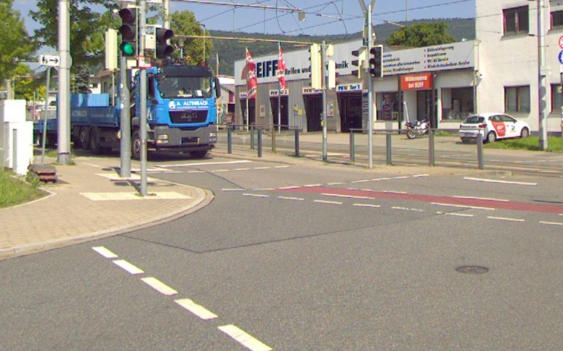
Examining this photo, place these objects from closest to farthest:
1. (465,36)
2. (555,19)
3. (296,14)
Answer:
(296,14) < (555,19) < (465,36)

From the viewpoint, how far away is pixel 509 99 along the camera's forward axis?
37557 millimetres

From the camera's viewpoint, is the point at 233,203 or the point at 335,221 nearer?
the point at 335,221

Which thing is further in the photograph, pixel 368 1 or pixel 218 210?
pixel 368 1

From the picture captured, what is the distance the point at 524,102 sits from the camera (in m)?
36.7

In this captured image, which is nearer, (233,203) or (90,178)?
(233,203)

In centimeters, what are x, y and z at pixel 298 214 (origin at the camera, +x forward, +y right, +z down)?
(950, 23, 54)

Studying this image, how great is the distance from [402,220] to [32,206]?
521 centimetres

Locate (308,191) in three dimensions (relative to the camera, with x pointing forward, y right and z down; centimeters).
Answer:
(1179, 47, 27)

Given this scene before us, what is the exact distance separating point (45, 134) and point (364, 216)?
24907 millimetres

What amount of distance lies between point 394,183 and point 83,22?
41.8 feet

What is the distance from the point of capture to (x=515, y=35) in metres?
36.3

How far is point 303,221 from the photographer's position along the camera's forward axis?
344 inches

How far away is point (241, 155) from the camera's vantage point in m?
20.7

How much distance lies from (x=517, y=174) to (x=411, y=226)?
8.02 metres

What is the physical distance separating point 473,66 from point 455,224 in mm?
31941

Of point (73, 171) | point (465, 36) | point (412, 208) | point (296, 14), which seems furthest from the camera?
point (465, 36)

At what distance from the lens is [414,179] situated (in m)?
14.3

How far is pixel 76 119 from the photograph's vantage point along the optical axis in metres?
26.2

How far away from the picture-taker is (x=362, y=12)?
699 inches

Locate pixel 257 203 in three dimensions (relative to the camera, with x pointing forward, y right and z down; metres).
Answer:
(10.15, -0.39, 0.42)

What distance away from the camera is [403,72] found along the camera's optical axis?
43.1 m

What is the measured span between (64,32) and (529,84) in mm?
27154
